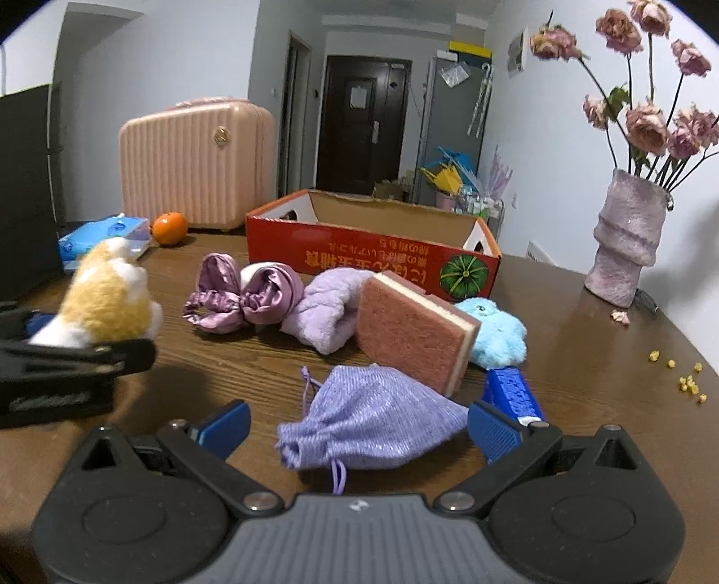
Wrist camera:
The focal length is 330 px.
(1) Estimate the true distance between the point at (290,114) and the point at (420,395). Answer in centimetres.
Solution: Approximately 409.2 centimetres.
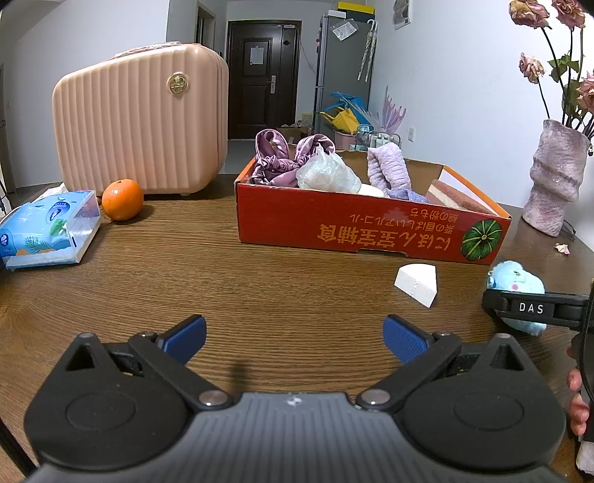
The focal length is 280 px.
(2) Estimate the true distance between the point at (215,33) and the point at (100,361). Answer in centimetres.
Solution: Approximately 447.8 centimetres.
